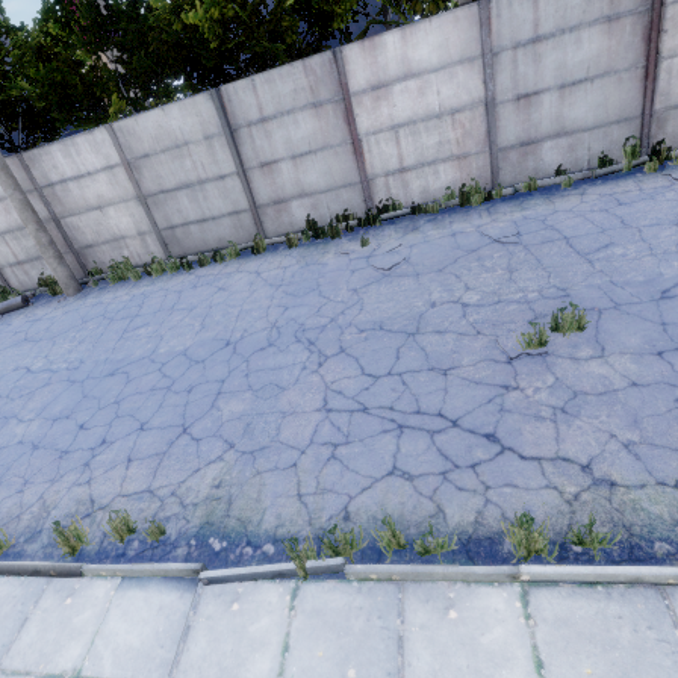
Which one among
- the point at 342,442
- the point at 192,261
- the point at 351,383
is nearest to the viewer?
the point at 342,442

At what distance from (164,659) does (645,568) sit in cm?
413

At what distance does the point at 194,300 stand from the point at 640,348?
836cm

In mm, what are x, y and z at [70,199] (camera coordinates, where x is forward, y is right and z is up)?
(12693, -7410, 3844)

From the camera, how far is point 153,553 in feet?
17.2

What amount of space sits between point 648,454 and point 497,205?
284 inches

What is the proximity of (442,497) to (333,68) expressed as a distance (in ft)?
30.9

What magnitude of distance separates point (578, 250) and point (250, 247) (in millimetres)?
7615

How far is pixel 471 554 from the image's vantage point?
178 inches

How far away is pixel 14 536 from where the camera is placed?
5815mm

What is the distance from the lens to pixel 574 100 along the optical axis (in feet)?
34.6

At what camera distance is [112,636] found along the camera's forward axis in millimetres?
4495

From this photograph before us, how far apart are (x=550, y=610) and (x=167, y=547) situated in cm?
384

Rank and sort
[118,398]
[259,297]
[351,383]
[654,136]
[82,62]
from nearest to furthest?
[351,383] → [118,398] → [259,297] → [654,136] → [82,62]

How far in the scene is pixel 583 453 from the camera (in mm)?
5178

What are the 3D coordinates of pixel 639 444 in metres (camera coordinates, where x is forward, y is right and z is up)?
(5.13, 2.96, -1.05)

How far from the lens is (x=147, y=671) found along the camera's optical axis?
4173 mm

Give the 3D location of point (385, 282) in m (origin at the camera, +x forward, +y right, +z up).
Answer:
(9.28, 0.82, 1.07)

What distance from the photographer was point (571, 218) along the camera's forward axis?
31.4ft

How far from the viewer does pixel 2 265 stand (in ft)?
46.5

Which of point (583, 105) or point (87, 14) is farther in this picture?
point (87, 14)

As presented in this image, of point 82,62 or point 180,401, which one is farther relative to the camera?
point 82,62

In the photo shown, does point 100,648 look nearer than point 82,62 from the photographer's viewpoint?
Yes
